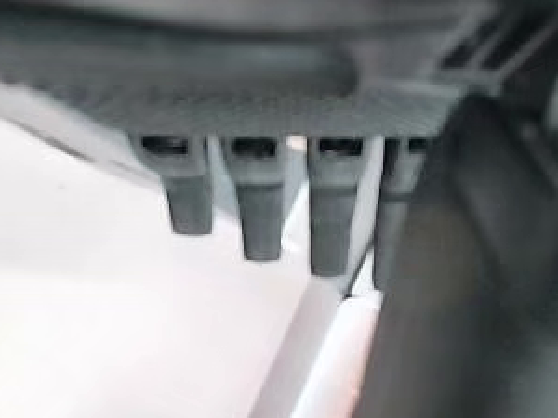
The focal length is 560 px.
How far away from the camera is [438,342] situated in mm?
65

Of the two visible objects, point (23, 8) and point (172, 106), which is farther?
point (172, 106)

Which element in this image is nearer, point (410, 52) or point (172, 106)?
point (410, 52)

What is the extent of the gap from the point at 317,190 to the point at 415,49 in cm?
7.6

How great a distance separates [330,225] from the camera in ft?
0.484

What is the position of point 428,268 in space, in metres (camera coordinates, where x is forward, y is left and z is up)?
(0.067, -0.018, -0.007)

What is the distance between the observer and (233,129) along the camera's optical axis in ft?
0.337

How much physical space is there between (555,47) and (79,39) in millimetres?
49

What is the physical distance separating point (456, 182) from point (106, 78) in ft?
0.142

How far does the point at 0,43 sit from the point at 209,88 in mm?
23

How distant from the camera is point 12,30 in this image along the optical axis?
0.063 m

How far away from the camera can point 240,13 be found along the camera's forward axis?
59 millimetres

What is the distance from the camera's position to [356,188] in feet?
0.448

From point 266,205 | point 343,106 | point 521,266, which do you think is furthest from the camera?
point 266,205

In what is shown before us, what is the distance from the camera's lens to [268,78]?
70 mm

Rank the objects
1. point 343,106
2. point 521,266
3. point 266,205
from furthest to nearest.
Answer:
1. point 266,205
2. point 343,106
3. point 521,266

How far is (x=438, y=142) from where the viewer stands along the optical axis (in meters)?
0.072

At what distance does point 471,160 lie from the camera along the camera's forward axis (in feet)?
0.209

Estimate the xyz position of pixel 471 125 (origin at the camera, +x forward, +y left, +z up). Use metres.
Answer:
(0.065, -0.022, 0.009)

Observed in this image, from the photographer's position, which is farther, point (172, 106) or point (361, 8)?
point (172, 106)

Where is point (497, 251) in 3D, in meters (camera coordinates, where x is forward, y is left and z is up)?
(0.058, -0.023, -0.004)

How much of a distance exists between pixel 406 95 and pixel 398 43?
0.041 feet

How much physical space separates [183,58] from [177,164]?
75 mm
